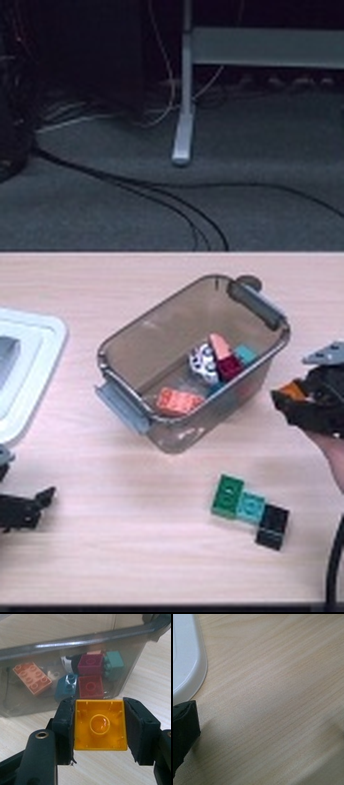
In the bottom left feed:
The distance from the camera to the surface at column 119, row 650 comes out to thirteen centimetres.
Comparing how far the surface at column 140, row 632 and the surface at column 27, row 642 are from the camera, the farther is the surface at column 27, row 642.
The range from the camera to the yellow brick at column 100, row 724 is ten centimetres.
